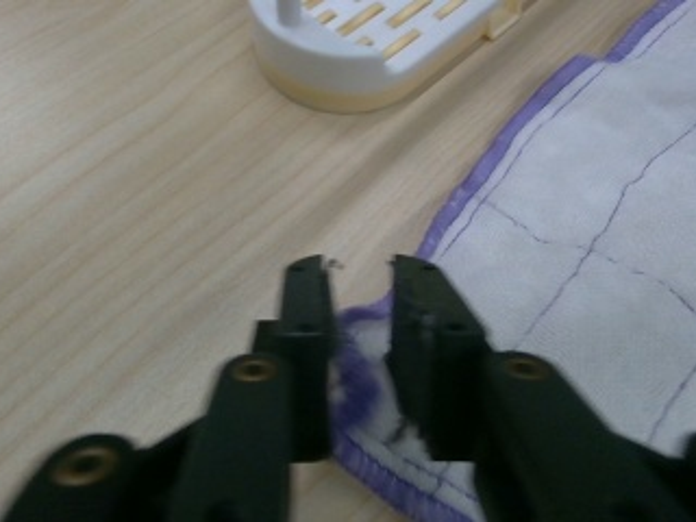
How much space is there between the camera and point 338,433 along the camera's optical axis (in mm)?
101

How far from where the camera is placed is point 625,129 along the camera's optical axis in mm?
170

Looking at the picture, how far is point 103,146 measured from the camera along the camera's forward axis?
0.505 feet

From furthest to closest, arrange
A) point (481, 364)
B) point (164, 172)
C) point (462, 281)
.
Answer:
point (164, 172)
point (462, 281)
point (481, 364)

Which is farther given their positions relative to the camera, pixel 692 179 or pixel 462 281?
pixel 692 179

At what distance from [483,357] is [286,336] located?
3.1 cm

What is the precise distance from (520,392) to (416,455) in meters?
0.043

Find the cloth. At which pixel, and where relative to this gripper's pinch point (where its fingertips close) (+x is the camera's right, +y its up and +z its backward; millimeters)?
(623, 218), offset (82, 21, -37)

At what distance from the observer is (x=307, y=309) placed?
8.3cm

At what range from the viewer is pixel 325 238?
0.484ft

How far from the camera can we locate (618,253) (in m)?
0.142

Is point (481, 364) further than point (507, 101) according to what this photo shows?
No

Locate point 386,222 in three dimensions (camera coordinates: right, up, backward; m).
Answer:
(0.012, 0.012, -0.151)

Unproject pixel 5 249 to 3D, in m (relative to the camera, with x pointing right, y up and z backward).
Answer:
(-0.105, 0.004, -0.138)

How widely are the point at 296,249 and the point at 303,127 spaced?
0.151 ft

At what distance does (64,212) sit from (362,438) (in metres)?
0.115

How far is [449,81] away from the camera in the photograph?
175 mm

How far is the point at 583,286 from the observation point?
134mm
